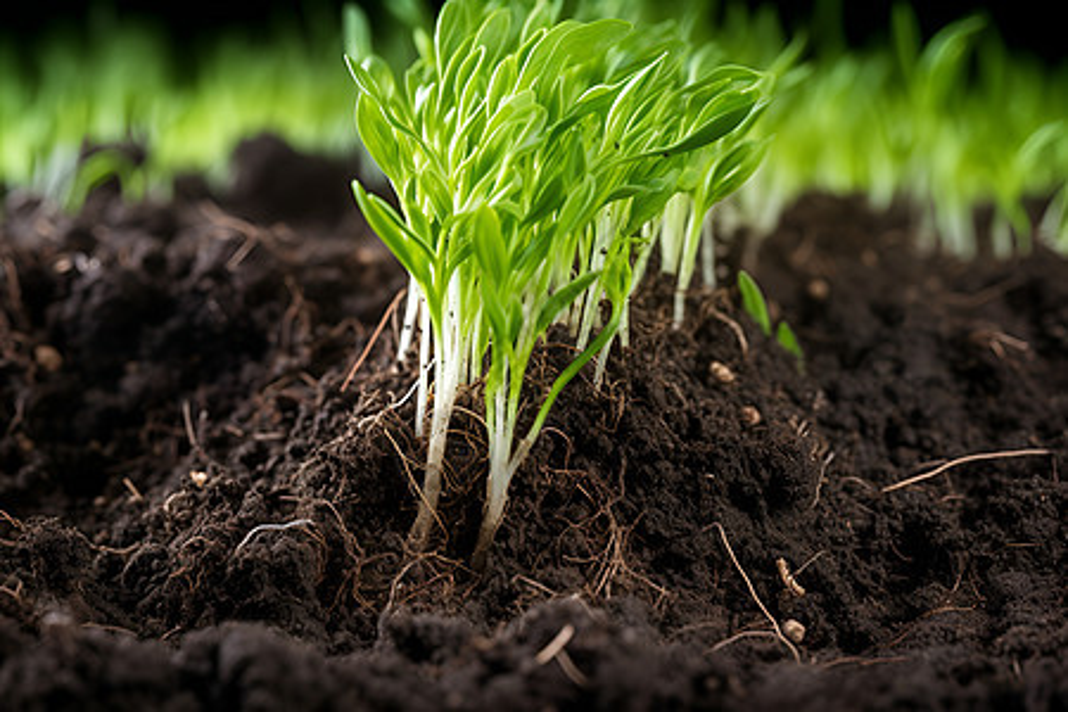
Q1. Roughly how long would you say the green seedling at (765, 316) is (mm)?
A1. 18 mm

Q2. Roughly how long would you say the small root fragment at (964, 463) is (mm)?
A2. 27 mm

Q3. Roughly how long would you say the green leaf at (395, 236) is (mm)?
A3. 17 mm

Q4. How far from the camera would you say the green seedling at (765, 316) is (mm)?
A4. 229 mm

